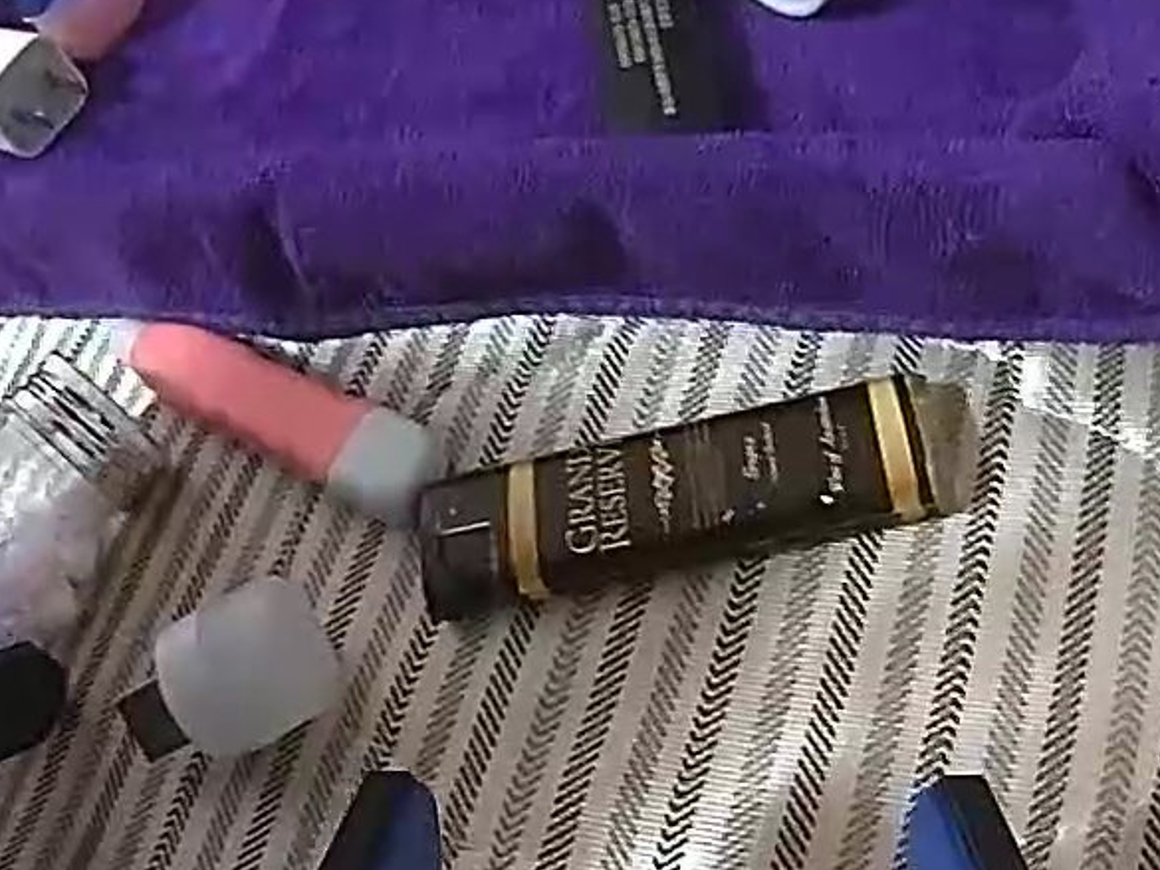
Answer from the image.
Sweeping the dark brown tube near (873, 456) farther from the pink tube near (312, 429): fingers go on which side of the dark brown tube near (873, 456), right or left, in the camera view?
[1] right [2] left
2
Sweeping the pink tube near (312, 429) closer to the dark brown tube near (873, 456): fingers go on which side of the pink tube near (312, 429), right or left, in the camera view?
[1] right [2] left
2
